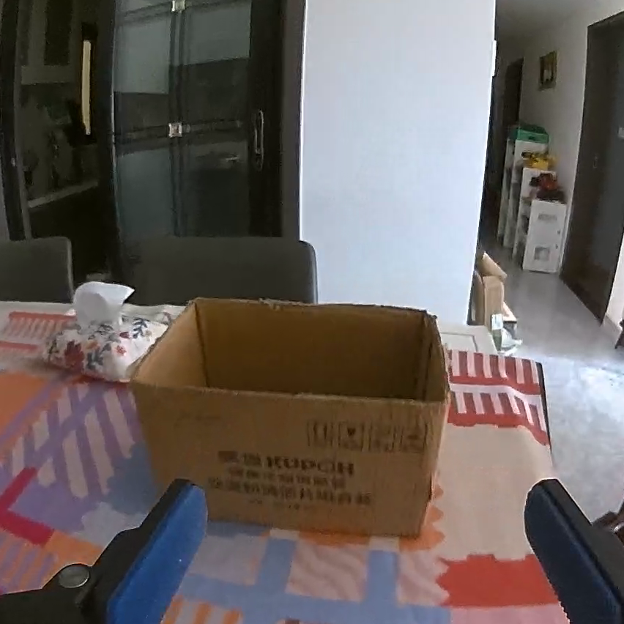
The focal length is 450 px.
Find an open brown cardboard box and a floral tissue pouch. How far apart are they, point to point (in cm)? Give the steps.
Open brown cardboard box: pixel (294, 430), depth ≈ 30.7 cm
Floral tissue pouch: pixel (103, 342), depth ≈ 54.1 cm
Difference across the image ≈ 31.4 cm
Depth difference = 54.1 - 30.7 = 23.4 cm
Straight-line distance = sqrt(difference across the image^2 + depth difference^2) = sqrt(31.4^2 + 23.4^2) = 39.2 cm
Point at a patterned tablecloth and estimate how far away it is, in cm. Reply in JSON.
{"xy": [330, 613], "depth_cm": 30.1}
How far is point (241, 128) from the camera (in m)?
1.411
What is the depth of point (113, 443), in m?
0.450
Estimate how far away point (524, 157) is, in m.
3.621
